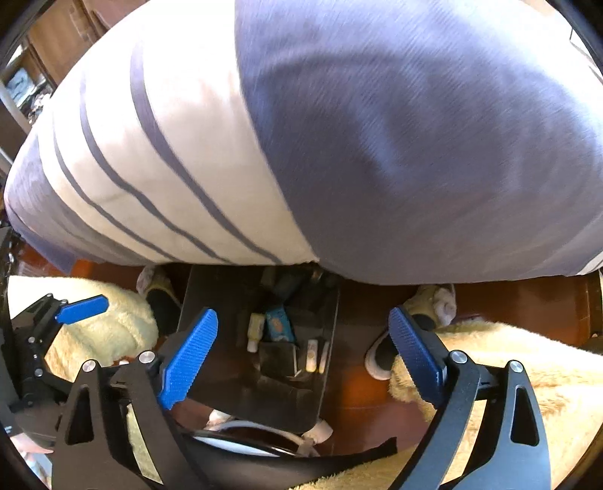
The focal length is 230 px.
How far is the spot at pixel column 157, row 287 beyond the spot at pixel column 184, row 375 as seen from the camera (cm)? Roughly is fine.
38cm

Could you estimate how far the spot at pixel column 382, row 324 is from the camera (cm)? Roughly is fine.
42cm

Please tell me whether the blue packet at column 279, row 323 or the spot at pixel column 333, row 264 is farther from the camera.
the blue packet at column 279, row 323

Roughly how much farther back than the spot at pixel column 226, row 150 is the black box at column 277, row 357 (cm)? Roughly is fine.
33cm

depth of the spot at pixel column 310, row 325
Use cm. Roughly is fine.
43cm

